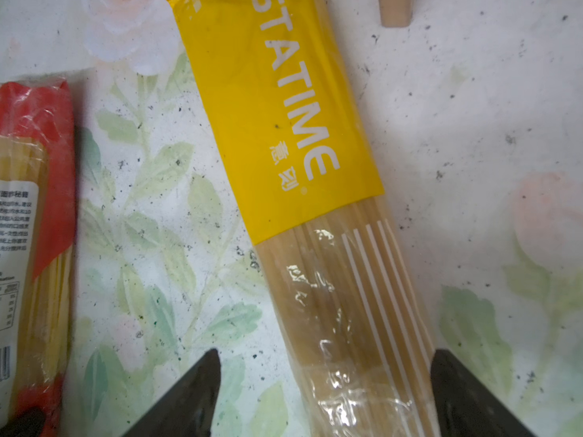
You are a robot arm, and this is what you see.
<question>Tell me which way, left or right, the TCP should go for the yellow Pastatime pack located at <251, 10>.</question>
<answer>left</answer>
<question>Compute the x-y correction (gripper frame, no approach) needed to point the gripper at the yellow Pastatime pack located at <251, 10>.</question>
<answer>left by 3.6 cm, then up by 11.3 cm</answer>
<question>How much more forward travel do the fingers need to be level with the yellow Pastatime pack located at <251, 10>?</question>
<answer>about 10.1 cm</answer>
